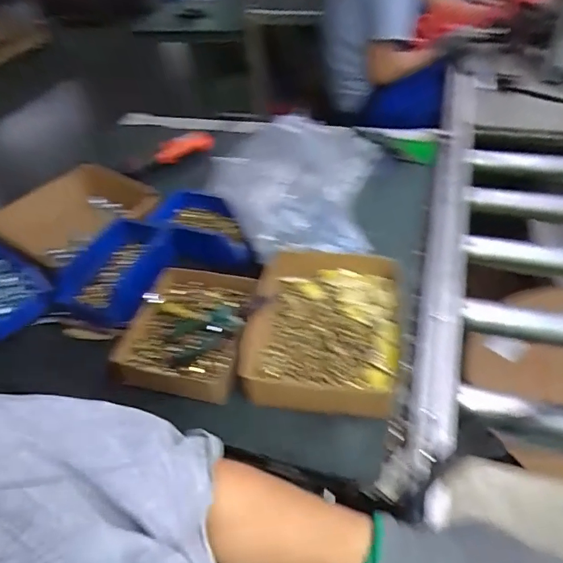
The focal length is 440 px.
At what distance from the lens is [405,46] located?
1182 mm

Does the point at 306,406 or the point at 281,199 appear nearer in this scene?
the point at 306,406

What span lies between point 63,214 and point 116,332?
0.328 meters

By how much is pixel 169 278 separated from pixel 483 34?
47.39 inches

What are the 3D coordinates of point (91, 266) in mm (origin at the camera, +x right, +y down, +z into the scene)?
(-288, -23, 666)

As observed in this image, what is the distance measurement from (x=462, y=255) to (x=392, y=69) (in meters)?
0.715

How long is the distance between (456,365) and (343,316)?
0.166 m

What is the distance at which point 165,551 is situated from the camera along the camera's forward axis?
9.77 inches

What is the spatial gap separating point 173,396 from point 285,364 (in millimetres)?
137

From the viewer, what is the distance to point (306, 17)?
1.669 meters

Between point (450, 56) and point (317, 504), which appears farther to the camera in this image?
point (450, 56)

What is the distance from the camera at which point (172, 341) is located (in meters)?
0.552

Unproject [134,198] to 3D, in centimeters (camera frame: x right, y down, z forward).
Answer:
(-26.3, -14.9, 78.2)

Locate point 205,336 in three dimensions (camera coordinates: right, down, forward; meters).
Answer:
(-0.095, 0.068, 0.546)

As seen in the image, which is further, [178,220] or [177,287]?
[178,220]

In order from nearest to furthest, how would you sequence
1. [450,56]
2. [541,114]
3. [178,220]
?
[178,220] < [541,114] < [450,56]

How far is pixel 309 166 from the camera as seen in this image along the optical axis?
62.3cm

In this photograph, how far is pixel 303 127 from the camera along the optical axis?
0.560 m

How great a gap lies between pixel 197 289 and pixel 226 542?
344 millimetres

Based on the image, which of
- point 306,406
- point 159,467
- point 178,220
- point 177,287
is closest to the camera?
point 159,467

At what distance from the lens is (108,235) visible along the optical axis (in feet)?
2.254

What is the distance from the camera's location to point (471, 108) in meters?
1.143

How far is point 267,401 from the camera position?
19.10 inches
